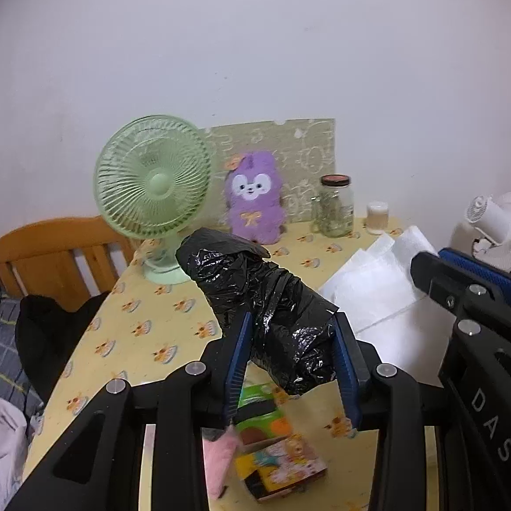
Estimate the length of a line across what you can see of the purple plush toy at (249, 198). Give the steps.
Actual span: about 12.4 cm
Opposite edges: (227, 201), (280, 196)
Apparent span = sqrt((280 - 227)^2 + (201 - 196)^2) = 53 px
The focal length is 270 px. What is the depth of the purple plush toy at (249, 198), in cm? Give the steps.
Depth = focal length * actual span / apparent span = 270 * 12.4 / 53 = 63.2 cm
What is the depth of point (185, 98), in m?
0.562
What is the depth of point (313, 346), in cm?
10.3
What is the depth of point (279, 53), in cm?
53.5
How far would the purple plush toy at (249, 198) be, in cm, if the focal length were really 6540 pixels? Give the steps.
Depth = focal length * actual span / apparent span = 6540 * 12.4 / 53 = 1530.1 cm
